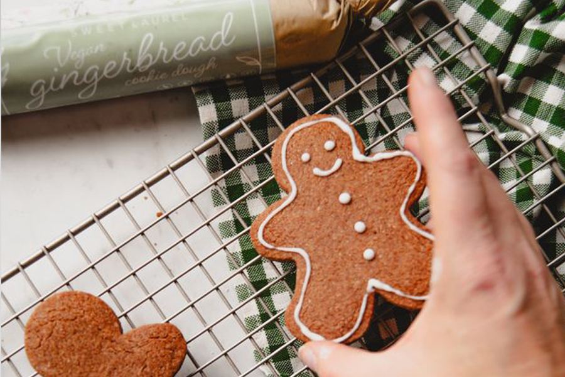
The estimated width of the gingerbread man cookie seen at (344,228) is ten centimetres.
